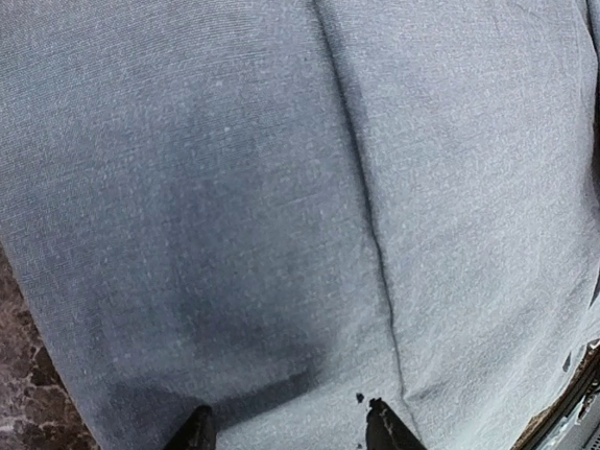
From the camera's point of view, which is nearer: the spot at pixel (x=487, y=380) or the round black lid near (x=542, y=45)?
I can't tell, because I don't see any round black lid.
Can you estimate how far the spot at pixel (x=522, y=292) is from the spot at pixel (x=26, y=284)?
The spot at pixel (x=522, y=292) lies at a distance from the spot at pixel (x=26, y=284) of about 0.188 m.
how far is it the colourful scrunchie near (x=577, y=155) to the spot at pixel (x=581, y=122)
This image doesn't seem to have a colourful scrunchie in it.
Give the pixel coordinates of the cloth.
(x=272, y=188)
